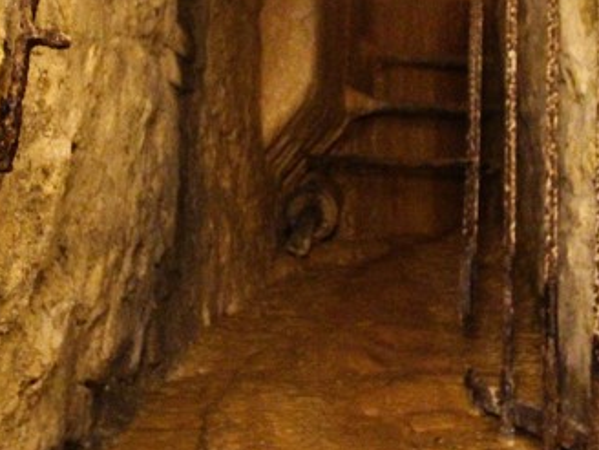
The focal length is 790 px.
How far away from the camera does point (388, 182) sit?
4.86m

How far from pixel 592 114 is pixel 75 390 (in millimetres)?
1682

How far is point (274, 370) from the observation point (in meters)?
3.19

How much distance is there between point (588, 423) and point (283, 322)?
1760 mm

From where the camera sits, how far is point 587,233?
2.36 meters

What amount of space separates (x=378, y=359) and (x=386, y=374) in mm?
156

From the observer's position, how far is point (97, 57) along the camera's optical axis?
2.13 m

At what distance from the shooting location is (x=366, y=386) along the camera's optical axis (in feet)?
9.99

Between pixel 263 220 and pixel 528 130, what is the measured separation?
4.81 ft

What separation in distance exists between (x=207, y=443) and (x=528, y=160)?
2320 millimetres

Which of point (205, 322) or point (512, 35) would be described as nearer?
point (512, 35)

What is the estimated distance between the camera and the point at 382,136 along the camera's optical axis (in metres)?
4.77

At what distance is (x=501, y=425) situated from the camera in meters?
2.71

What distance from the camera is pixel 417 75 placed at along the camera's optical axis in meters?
4.84

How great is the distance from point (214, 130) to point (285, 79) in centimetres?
65

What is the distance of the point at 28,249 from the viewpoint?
174 cm

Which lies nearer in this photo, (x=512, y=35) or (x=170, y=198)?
(x=512, y=35)

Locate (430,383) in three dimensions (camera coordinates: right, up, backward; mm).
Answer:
(505, -588, -3061)

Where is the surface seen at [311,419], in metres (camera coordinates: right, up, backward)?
(0.05, -0.64, -2.75)

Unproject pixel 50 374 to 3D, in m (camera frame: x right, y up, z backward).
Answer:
(-0.59, -0.34, -1.97)
